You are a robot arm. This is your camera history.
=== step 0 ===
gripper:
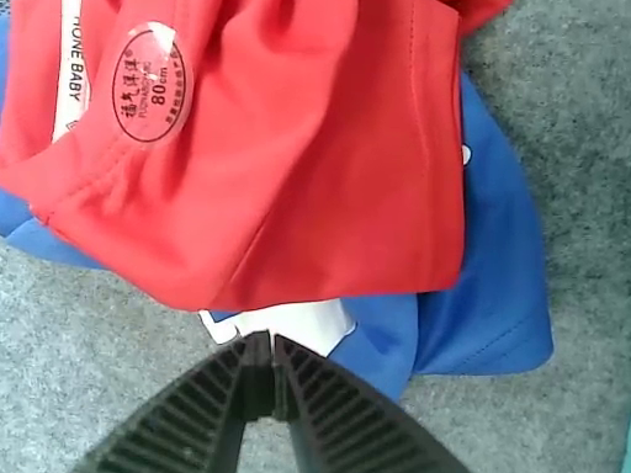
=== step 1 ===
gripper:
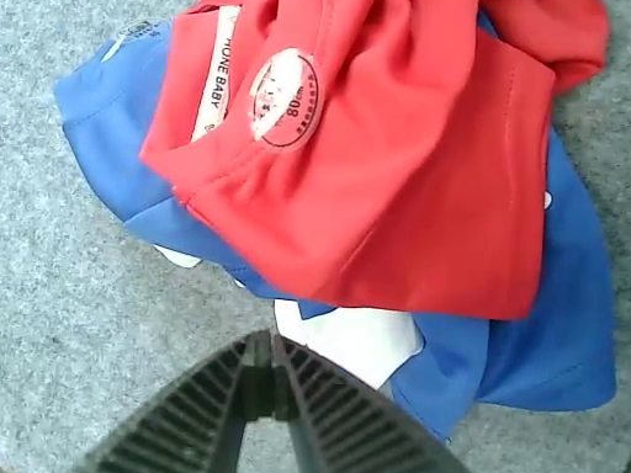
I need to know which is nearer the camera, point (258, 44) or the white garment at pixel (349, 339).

point (258, 44)

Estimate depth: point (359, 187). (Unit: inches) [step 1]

7.1 inches

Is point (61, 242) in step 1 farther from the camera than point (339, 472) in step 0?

yes

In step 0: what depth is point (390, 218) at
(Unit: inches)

7.5 inches

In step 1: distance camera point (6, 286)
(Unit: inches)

12.6 inches

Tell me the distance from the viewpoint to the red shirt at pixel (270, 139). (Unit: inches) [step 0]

6.3 inches

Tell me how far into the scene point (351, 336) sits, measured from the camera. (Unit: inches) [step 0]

9.1 inches

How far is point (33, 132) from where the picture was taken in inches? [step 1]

12.8 inches

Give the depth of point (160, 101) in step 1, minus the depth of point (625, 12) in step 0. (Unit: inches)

-1.6 inches

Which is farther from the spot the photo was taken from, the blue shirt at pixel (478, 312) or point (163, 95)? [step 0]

the blue shirt at pixel (478, 312)

